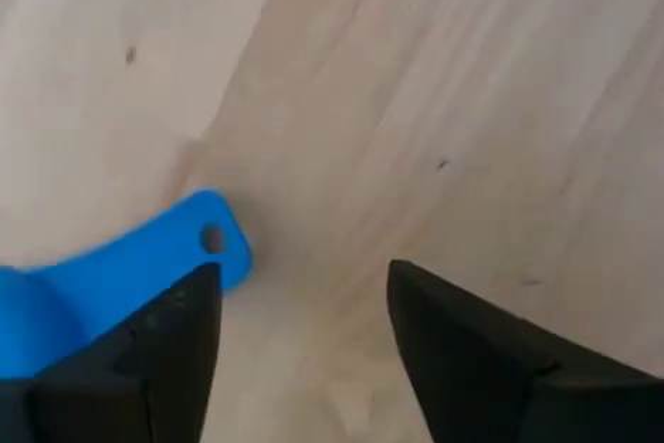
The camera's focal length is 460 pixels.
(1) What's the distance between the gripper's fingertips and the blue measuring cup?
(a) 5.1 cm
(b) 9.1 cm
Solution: (b)
